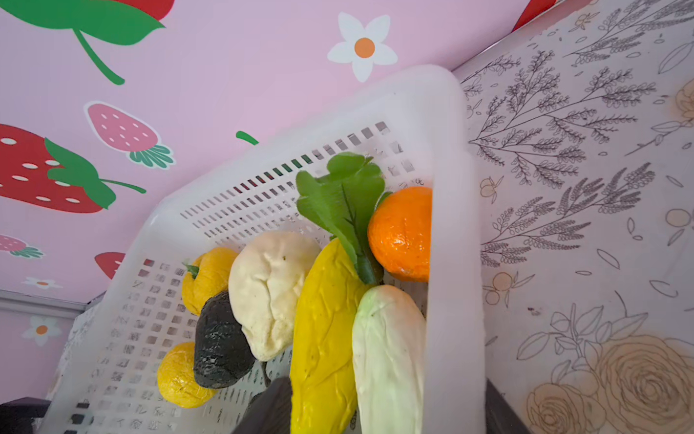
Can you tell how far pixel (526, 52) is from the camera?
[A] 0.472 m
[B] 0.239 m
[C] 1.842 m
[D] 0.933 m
[B] 0.239 m
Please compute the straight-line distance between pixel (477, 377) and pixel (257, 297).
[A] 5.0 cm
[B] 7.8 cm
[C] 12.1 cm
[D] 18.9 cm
[D] 18.9 cm
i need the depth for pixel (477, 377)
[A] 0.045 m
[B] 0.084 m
[B] 0.084 m
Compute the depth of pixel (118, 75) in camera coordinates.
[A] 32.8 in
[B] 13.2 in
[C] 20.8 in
[B] 13.2 in
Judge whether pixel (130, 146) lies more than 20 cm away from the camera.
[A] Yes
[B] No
[A] Yes
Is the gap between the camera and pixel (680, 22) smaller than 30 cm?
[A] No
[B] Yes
[B] Yes
